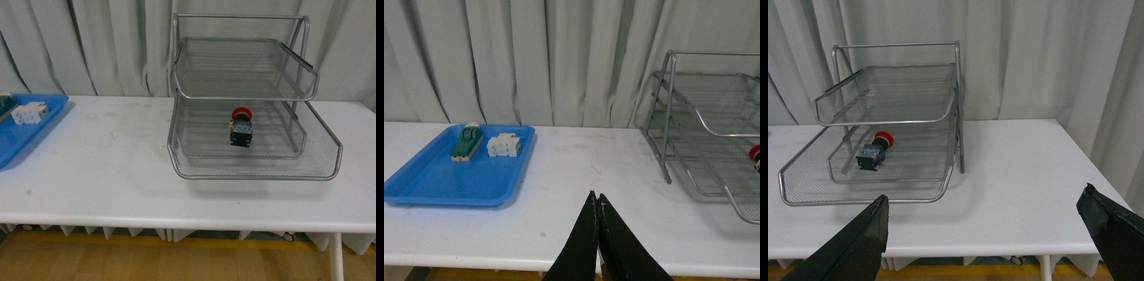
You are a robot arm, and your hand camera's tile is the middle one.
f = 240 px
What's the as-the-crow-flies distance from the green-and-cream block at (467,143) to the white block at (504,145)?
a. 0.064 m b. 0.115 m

b

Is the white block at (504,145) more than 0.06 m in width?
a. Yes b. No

a

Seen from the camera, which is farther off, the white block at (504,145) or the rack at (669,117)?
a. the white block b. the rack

a

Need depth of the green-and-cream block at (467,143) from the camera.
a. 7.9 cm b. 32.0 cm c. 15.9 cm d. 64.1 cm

d

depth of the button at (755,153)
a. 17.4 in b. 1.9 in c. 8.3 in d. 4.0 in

a

